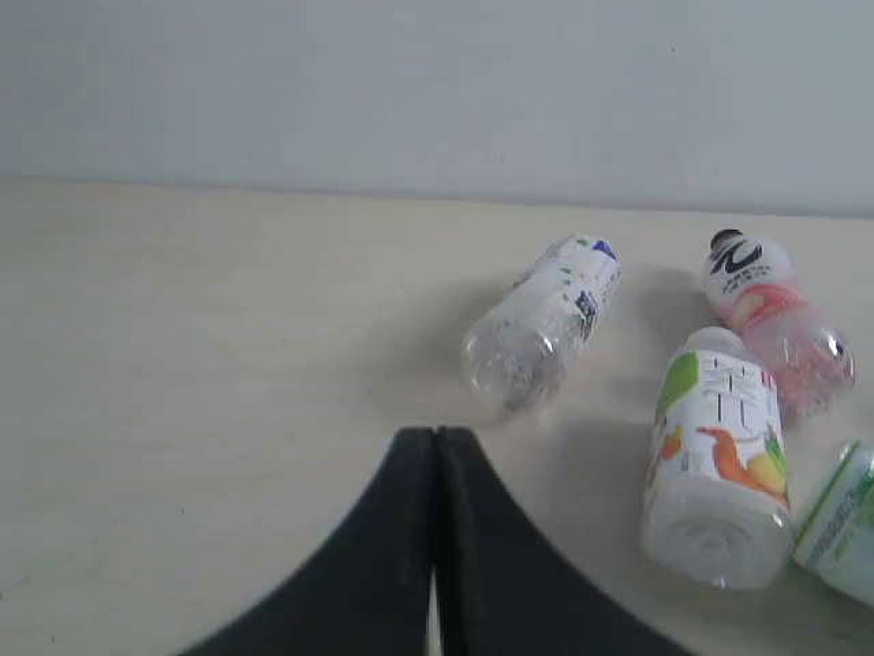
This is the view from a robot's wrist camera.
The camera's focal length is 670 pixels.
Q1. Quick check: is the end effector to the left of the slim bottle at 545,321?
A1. Yep

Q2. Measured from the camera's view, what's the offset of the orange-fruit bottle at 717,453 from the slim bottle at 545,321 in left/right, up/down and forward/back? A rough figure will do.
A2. 68mm right, 59mm down, 83mm back

